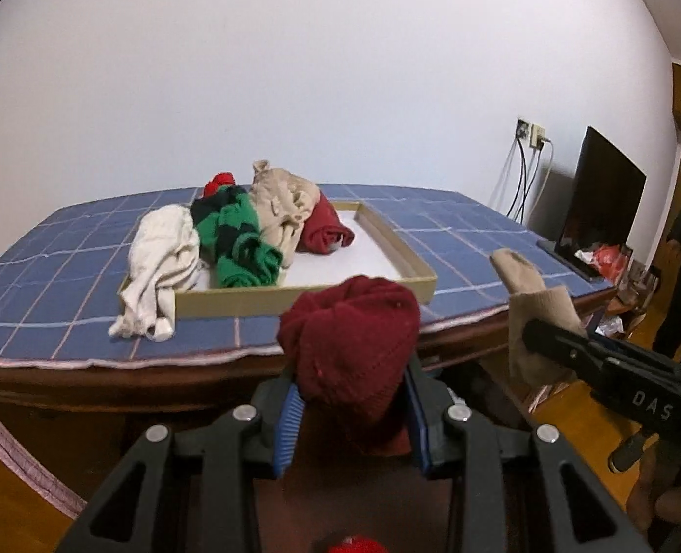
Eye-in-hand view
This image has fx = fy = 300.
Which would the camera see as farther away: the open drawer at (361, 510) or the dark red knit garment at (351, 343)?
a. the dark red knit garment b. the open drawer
b.
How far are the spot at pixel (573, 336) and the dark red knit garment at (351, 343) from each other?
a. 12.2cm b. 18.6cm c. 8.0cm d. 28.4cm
a.
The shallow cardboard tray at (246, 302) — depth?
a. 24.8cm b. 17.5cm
a.
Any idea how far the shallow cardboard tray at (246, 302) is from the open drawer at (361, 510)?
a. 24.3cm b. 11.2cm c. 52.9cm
a.
